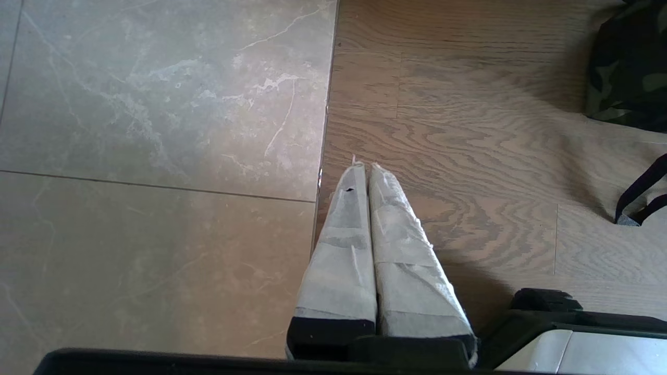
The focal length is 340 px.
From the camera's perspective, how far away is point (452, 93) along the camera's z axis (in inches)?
24.80

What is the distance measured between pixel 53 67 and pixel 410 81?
0.681m

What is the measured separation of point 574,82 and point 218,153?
0.681 m

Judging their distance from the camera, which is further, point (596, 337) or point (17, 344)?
point (17, 344)

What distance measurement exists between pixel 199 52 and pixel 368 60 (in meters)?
0.323

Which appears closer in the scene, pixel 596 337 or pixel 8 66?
pixel 596 337

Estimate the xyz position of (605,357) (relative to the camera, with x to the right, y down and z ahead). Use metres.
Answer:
(0.279, 0.171, 0.347)

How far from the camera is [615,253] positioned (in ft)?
1.993

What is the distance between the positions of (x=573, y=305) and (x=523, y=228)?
0.159 m

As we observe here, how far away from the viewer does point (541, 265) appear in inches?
23.86

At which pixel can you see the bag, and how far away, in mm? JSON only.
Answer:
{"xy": [630, 78], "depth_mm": 526}

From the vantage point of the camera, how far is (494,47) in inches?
25.08

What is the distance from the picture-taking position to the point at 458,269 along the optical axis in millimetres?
606

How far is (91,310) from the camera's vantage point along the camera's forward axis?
594 millimetres

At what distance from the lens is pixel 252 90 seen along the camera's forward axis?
0.627 m

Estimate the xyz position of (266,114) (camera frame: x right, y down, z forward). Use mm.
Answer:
(-131, -146, 623)

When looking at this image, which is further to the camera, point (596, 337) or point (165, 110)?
point (165, 110)

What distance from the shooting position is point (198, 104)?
0.622 meters
